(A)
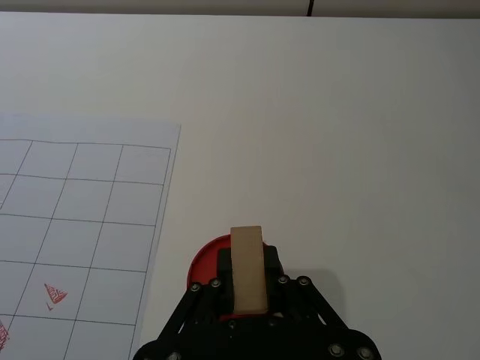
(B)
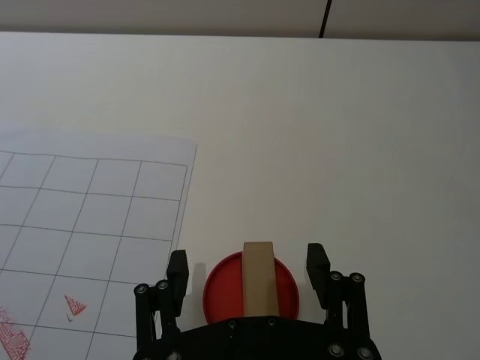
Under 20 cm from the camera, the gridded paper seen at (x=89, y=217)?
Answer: no
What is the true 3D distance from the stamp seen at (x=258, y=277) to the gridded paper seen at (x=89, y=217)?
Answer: approximately 14.8 cm
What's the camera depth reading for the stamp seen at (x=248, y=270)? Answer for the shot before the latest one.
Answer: approximately 16.5 cm
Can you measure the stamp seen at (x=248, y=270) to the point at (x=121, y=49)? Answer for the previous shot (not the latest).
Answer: approximately 26.0 cm
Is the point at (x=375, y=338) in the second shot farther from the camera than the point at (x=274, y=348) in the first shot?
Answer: yes
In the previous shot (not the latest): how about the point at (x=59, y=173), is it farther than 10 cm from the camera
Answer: yes
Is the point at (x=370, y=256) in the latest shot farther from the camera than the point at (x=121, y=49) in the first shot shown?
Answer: no
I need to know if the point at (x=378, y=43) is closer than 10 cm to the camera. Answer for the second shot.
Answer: no
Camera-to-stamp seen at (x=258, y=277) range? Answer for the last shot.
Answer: approximately 18.2 cm
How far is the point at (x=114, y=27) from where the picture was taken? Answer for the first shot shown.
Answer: approximately 31.4 cm
